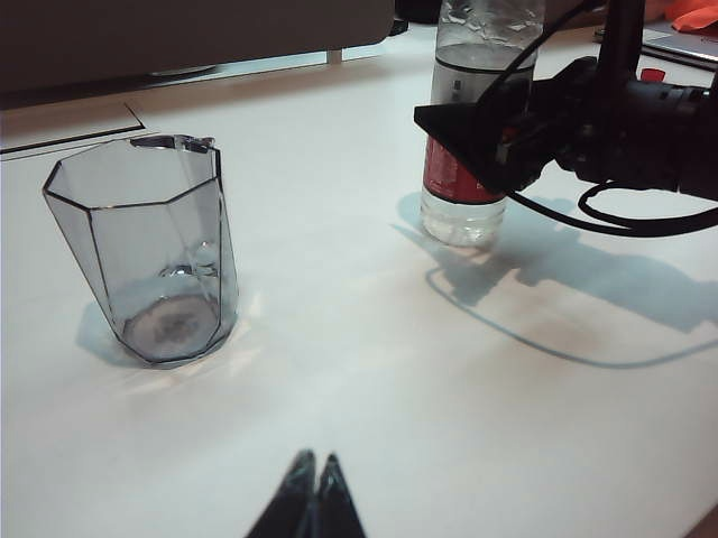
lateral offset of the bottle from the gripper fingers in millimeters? Right 72 mm
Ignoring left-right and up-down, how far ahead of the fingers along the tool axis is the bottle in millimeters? Approx. 260 mm
